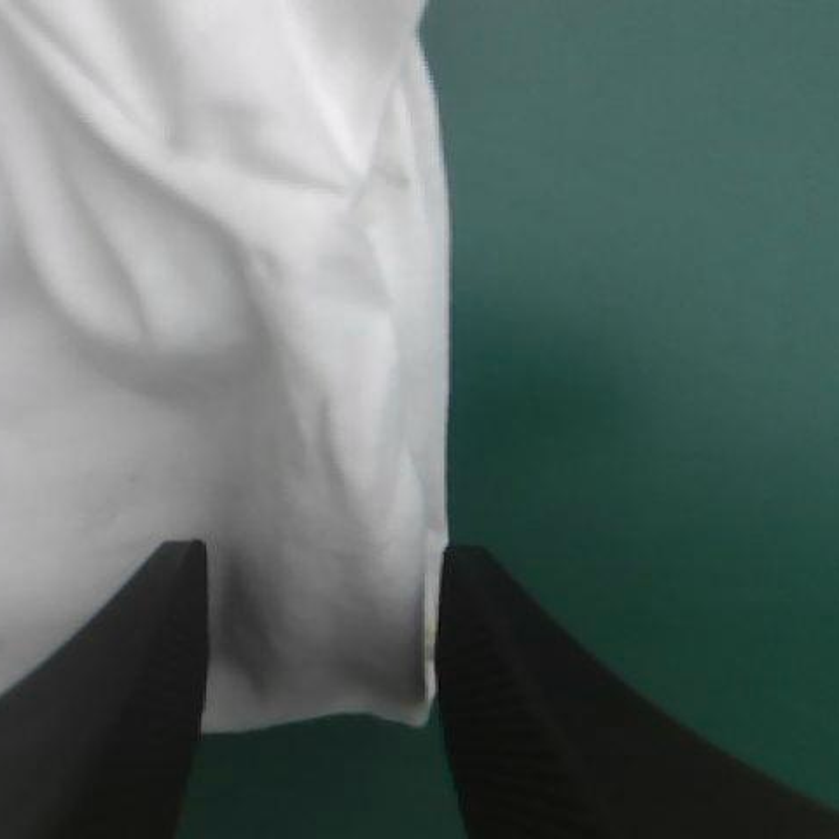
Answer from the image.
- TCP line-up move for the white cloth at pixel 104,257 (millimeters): 29 to the left, then 48 up
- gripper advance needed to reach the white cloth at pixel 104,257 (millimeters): 10
